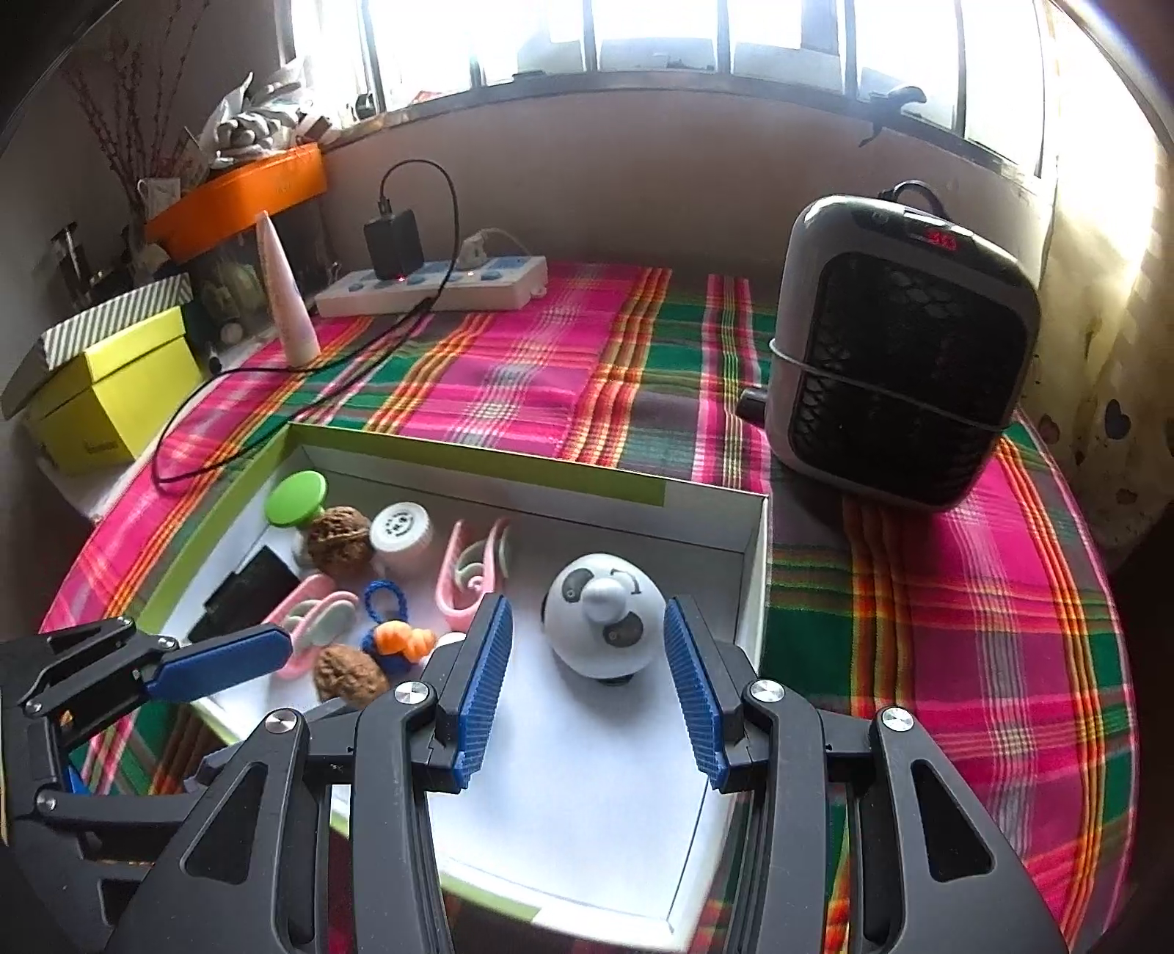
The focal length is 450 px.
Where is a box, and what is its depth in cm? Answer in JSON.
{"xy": [588, 826], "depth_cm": 11.1}
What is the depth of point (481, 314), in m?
0.351
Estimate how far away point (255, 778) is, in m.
0.049
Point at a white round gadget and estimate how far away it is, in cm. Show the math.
Position in the image: (601, 607)
Endpoints: (559, 656), (650, 578)
Size in the image = √((650 − 559)² + (656 − 578)²) = 120 px
Real size ≈ 4.1 cm
Distance = focal length × real size / size in the image = 450 × 4.1 / 120 = 15.4 cm
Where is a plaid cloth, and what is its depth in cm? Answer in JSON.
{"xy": [899, 601], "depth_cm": 15.2}
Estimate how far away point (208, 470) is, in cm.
24.0
